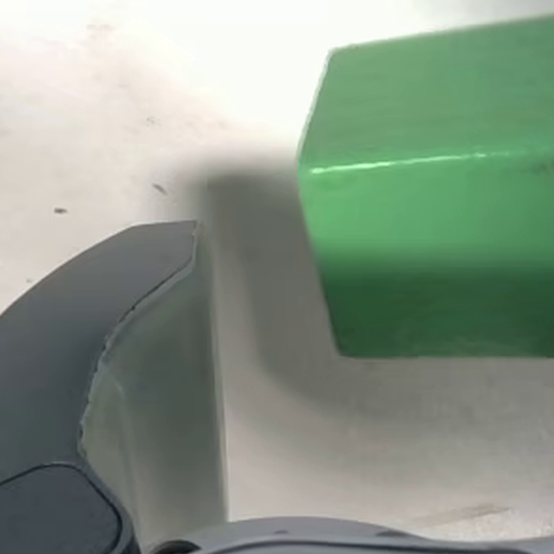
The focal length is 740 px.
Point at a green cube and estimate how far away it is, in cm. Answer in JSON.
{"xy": [453, 155], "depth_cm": 9.7}
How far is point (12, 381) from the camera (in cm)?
8.7
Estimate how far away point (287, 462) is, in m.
0.219
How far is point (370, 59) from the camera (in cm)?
12.4
